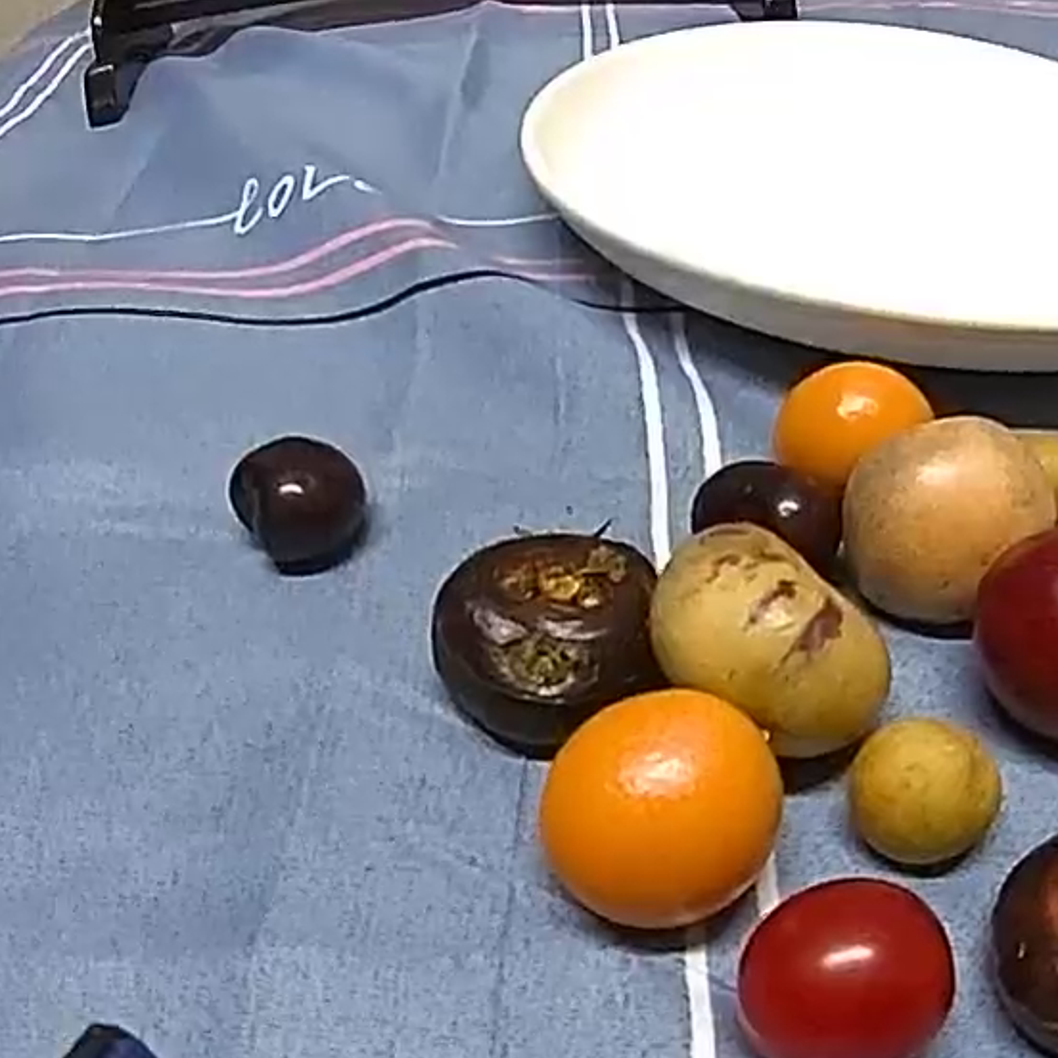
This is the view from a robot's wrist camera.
What's the minimum gripper opening that fits around the tangerine at pixel x=656, y=815, in centimetres?
3.7cm

For my depth test, please say which of the white plate at pixel x=890, y=192 and the tangerine at pixel x=656, y=815 is the farther object.
the white plate

How far would I have to move to get from the tangerine at pixel x=656, y=815 to the red tomato at pixel x=848, y=980 in a straight line, in centimetres?
3.7cm

